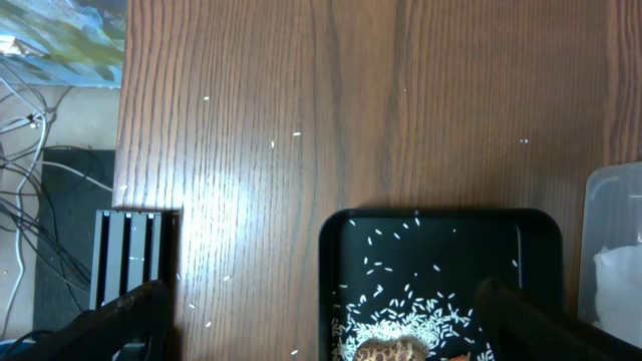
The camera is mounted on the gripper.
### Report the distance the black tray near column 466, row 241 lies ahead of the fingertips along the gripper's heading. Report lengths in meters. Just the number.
0.164

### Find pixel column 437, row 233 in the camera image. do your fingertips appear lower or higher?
lower

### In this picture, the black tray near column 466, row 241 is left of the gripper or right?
right

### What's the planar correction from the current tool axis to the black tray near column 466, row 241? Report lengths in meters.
0.127 to the right / 0.101 down

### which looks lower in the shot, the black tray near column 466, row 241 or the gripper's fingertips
the gripper's fingertips

